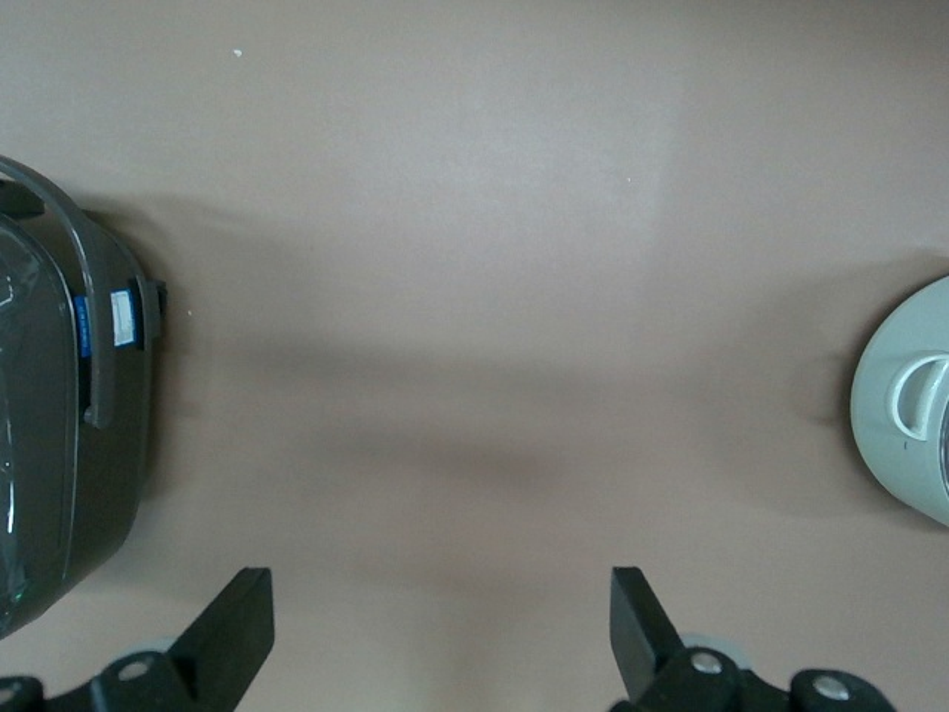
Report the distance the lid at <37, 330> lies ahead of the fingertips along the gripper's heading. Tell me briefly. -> Around 24.8 centimeters to go.
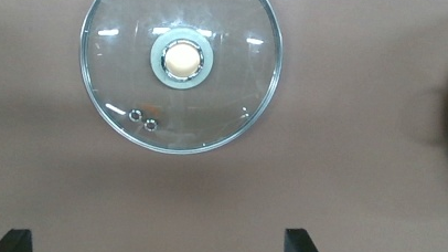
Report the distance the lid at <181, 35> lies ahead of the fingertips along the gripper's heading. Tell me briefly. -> Around 32.2 centimeters to go.
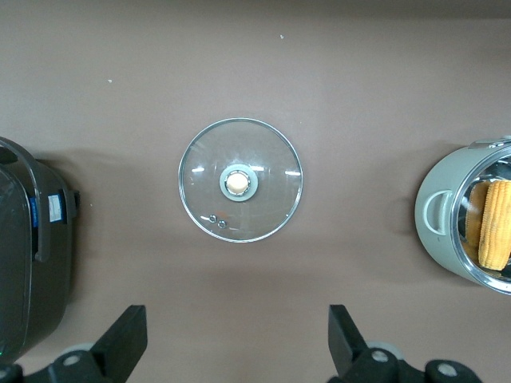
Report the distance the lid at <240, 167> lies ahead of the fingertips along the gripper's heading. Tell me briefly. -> Around 41.8 centimeters to go.
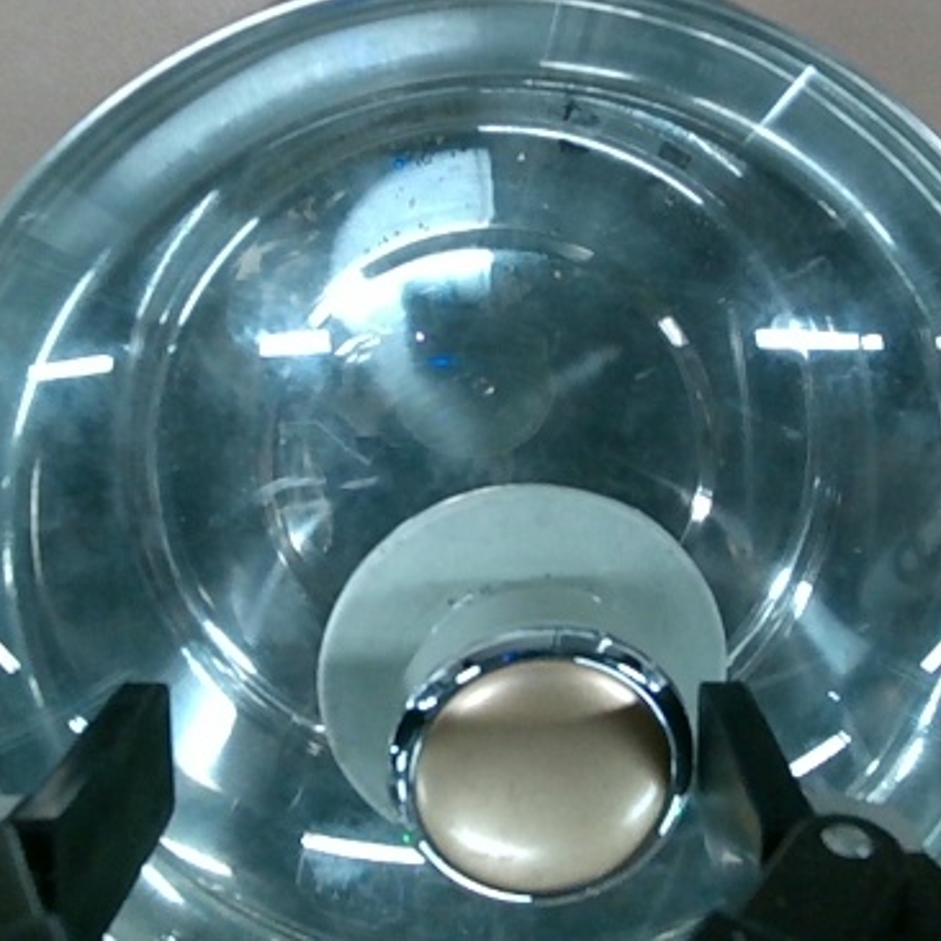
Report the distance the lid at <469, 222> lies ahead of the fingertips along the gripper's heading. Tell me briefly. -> Around 3.8 centimeters to go.
